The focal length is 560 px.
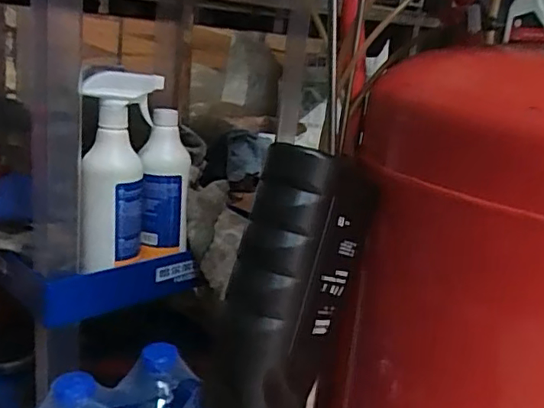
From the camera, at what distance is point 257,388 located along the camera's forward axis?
361 mm

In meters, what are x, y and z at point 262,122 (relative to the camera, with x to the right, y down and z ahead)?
(-0.029, -0.251, 1.726)

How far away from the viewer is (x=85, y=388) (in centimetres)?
56.2

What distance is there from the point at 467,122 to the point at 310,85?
1.218 metres

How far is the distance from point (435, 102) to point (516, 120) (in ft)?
0.236

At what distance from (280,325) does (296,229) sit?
63mm

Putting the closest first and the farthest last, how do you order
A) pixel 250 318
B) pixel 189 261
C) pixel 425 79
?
pixel 250 318 → pixel 425 79 → pixel 189 261

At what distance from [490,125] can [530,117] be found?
2.5 centimetres

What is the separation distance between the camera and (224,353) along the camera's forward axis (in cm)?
37.0

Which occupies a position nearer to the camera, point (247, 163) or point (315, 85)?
point (247, 163)

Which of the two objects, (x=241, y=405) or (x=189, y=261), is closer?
(x=241, y=405)

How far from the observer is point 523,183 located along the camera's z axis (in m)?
0.391

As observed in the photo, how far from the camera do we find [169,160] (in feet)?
2.204

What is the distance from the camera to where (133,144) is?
2.096 feet

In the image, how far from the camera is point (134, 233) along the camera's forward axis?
650 mm

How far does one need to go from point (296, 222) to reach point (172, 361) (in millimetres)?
332

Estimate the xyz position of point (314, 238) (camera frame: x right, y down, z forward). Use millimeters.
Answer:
(28, 23, 365)

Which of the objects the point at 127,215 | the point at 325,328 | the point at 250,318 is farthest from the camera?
the point at 127,215

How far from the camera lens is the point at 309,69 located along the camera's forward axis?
1699 mm

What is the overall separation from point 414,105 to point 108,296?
1.309 ft

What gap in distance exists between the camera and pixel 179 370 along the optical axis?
0.608 meters

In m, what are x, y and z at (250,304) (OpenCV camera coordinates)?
(-0.014, 0.065, 0.365)

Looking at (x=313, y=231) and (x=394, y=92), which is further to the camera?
(x=394, y=92)
